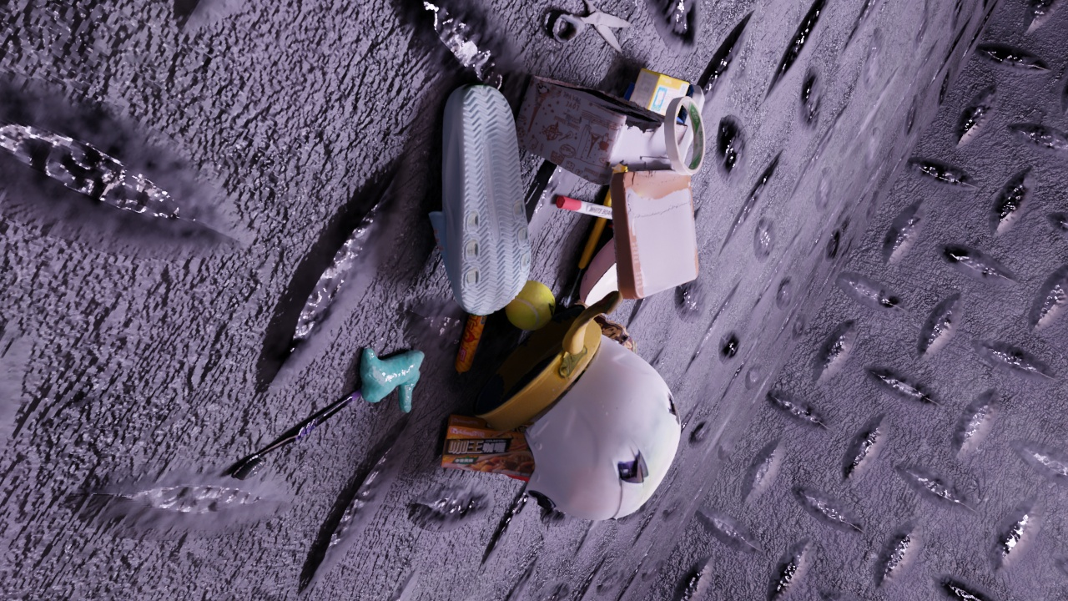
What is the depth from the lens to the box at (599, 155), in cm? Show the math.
Edge pixels: (622, 98), (622, 297)
True span across the view ≈ 22.0 cm
Apparent span = 297 − 98 = 199 px
Focal length ≈ 770 px
Depth = focal length × true span / apparent span = 770 × 22.0 / 199 = 85.1 cm
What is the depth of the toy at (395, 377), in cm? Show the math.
Edge pixels: (359, 373), (420, 373)
True span across the view ≈ 6.8 cm
Apparent span = 420 − 359 = 61 px
Depth = focal length × true span / apparent span = 770 × 6.8 / 61 = 85.8 cm
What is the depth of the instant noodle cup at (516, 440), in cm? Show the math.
Edge pixels: (551, 402), (527, 480)
True span across the view ≈ 12.0 cm
Apparent span = √((551 − 527)² + (480 − 402)²) = 82 px
Depth = focal length × true span / apparent span = 770 × 12.0 / 82 = 112.7 cm
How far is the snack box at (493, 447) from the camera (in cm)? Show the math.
Edge pixels: (442, 445), (534, 460)
True span across the view ≈ 12.6 cm
Apparent span = √((534 − 442)² + (460 − 445)²) = 93 px
Depth = focal length × true span / apparent span = 770 × 12.6 / 93 = 104.3 cm
